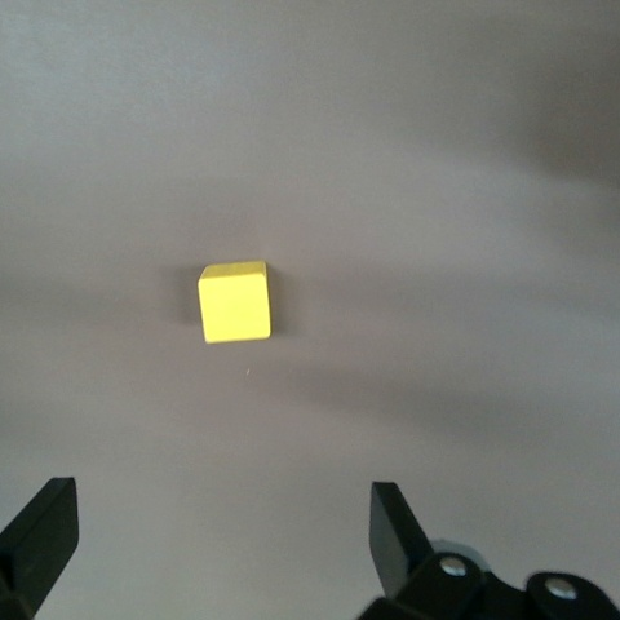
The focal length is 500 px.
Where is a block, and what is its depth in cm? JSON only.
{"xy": [234, 302], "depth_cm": 36.9}
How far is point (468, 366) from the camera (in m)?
0.428
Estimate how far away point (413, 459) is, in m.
0.456
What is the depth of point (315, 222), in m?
0.398
